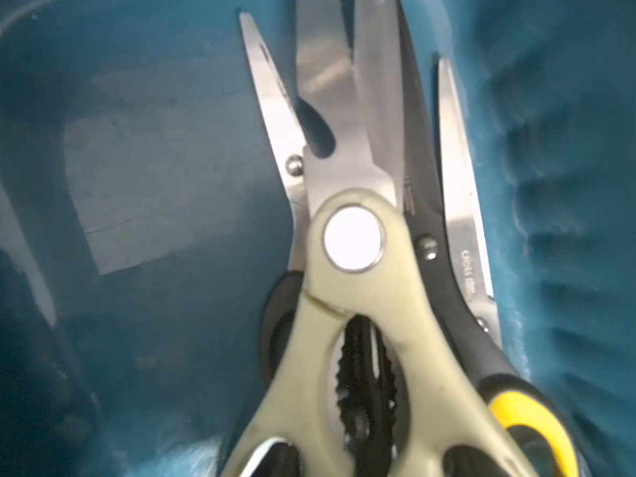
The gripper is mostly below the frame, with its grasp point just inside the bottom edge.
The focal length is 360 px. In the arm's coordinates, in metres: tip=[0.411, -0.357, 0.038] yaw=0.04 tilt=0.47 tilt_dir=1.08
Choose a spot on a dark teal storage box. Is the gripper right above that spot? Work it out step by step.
Dark teal storage box: at (74, 221)
Going straight down, the gripper lands at: (372, 460)
Offset right in the image ≈ -0.072 m
Offset up in the image ≈ 0.058 m
Image right, in the arm's axes = (cos(yaw), sin(yaw)) = (cos(0.04), sin(0.04)) = (0.999, 0.040)
Image up, in the arm's axes = (-sin(yaw), cos(yaw)) = (-0.040, 0.999)
Move = offset right * image right + offset up * image up = -0.072 * (0.999, 0.040) + 0.058 * (-0.040, 0.999) = (-0.074, 0.055) m
Goal = tip + move = (0.411, -0.357) + (-0.074, 0.055) = (0.337, -0.302) m
Length of the move = sqrt((-0.074)^2 + 0.055^2) = 0.092 m
Lined up (within 0.02 m)? 0.092 >= 0.02, so no
